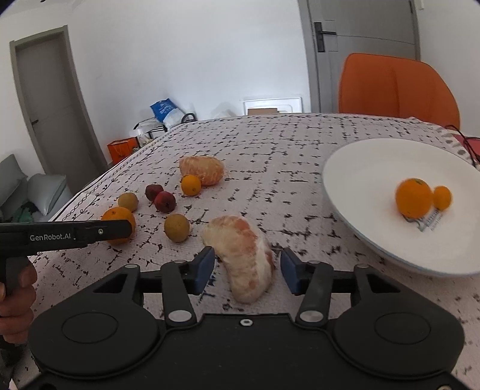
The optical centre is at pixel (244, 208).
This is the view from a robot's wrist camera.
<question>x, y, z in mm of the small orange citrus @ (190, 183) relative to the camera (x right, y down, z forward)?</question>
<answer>(-65, -18, 259)</answer>
